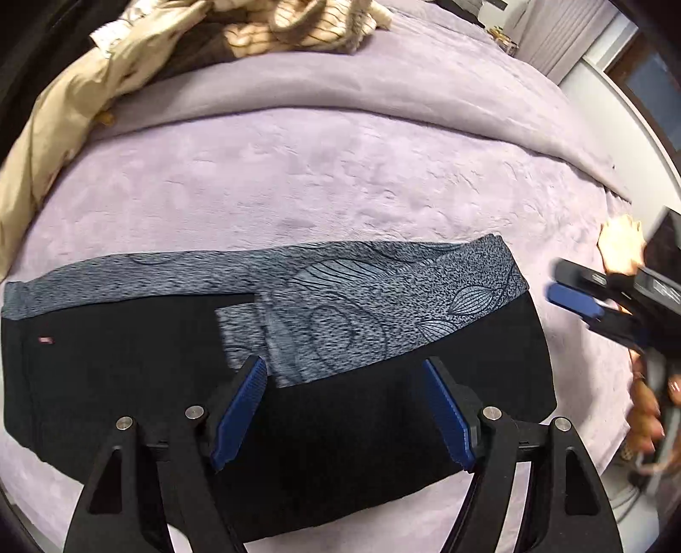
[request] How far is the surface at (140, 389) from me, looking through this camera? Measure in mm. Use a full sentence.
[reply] From the lens, the surface at (140, 389) is about 118 millimetres away.
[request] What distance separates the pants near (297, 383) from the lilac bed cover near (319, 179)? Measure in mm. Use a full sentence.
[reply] Taking depth into account, the pants near (297, 383) and the lilac bed cover near (319, 179) are 149 millimetres apart.
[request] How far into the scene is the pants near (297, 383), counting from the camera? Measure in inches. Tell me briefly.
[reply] The pants near (297, 383) is at a depth of 5.5 inches.
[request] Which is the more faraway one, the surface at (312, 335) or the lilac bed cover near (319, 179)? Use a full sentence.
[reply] Comparing the surface at (312, 335) with the lilac bed cover near (319, 179), the object at greater depth is the lilac bed cover near (319, 179).
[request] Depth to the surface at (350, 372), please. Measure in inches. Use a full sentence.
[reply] In this image, the depth of the surface at (350, 372) is roughly 5.8 inches.
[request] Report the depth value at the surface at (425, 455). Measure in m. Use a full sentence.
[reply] The surface at (425, 455) has a depth from the camera of 0.136 metres.
